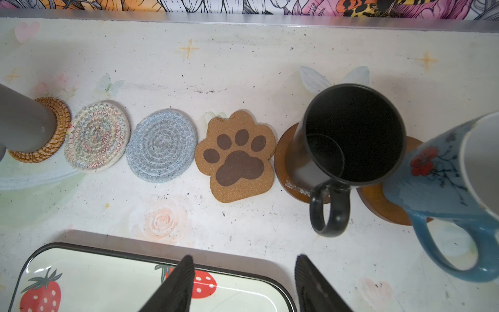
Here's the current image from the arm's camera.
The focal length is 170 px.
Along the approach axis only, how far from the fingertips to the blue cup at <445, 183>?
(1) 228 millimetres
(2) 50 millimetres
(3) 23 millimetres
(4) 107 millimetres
2
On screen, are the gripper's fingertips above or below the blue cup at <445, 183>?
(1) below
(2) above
1
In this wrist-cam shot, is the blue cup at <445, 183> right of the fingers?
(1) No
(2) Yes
2
